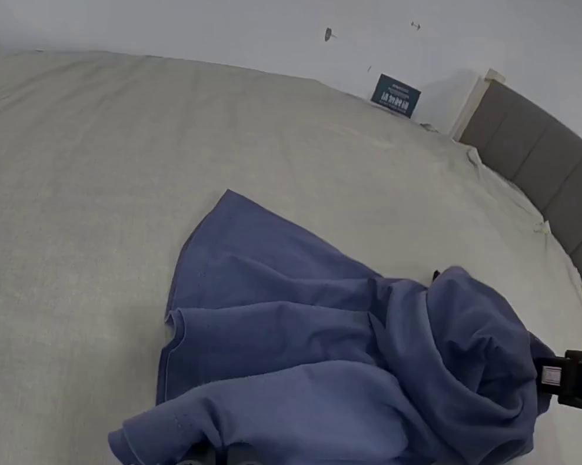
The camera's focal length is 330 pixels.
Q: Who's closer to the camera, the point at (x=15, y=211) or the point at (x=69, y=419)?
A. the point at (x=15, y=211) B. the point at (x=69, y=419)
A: B
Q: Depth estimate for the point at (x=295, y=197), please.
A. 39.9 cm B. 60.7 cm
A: A
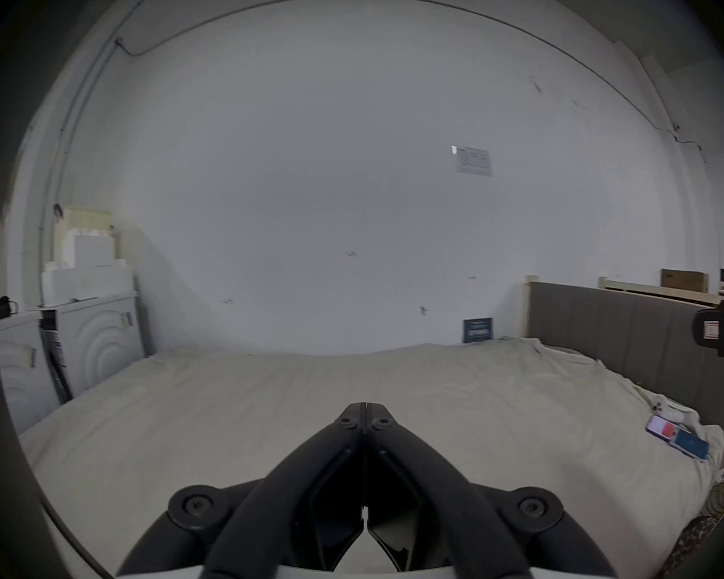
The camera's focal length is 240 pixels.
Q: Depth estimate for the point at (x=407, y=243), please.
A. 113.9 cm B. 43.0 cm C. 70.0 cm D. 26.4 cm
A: A
